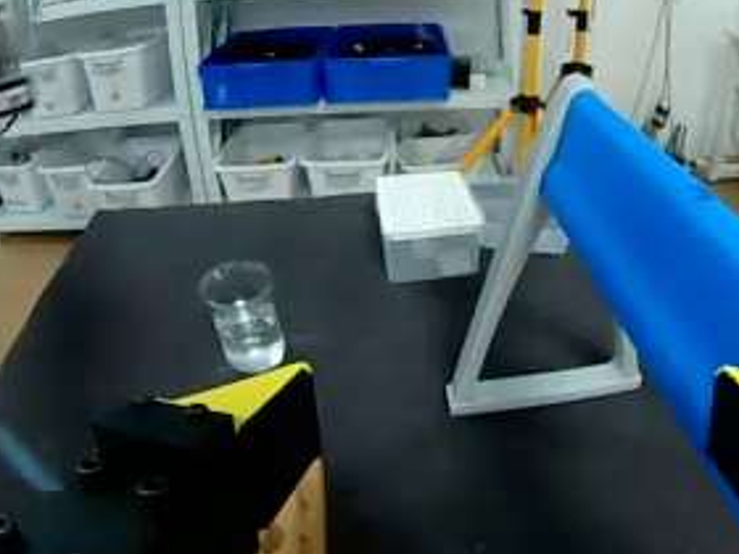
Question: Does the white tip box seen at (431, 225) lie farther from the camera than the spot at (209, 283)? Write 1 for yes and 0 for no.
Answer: 1

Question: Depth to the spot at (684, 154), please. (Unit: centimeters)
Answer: 247.8 centimeters

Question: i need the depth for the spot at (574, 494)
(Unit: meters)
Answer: 0.367 meters

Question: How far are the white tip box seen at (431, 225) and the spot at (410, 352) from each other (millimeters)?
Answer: 138 millimeters

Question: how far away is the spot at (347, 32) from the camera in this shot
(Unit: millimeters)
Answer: 2085 millimeters

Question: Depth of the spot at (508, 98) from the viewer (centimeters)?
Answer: 180.7 centimeters

